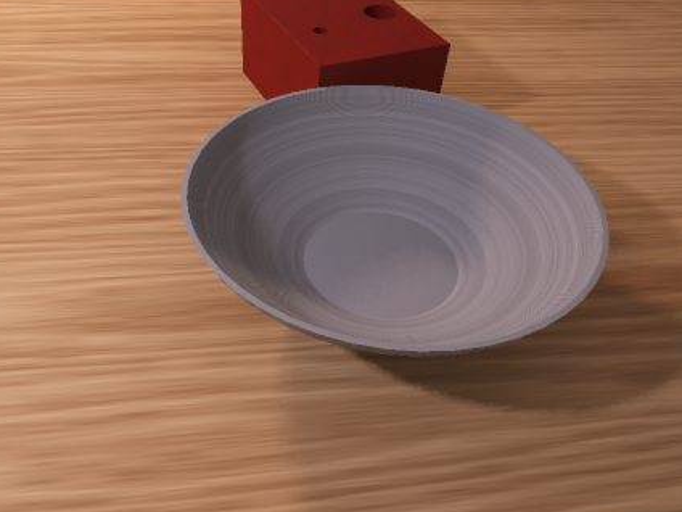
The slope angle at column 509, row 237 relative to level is 35 deg.
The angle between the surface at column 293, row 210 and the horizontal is 32 deg.
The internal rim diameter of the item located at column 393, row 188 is 0.240 meters.
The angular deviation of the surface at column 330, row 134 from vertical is 49 deg.
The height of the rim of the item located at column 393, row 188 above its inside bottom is 0.058 meters.
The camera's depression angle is 42 deg.
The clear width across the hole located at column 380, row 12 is 0.028 meters.
